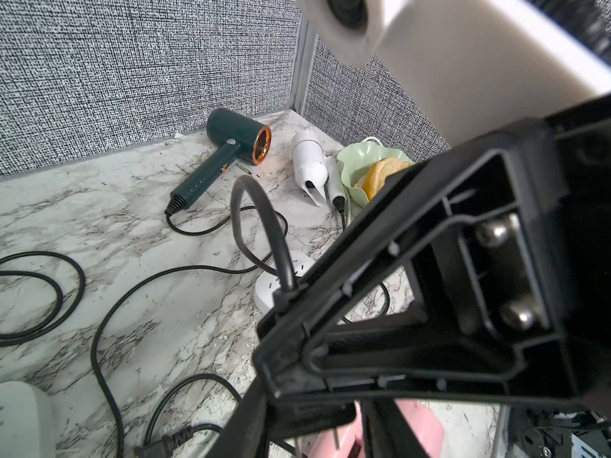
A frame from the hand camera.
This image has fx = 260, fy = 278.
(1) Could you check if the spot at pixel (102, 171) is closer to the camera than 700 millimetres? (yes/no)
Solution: yes
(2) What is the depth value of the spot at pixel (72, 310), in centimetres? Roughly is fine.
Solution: around 29 centimetres
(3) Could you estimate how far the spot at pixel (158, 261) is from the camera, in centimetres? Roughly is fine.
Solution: around 35 centimetres
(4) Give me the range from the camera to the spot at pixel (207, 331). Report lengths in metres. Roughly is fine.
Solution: around 0.31 metres
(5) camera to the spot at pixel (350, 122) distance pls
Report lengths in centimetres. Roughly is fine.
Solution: around 71 centimetres
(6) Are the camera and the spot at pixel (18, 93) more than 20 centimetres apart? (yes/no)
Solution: yes
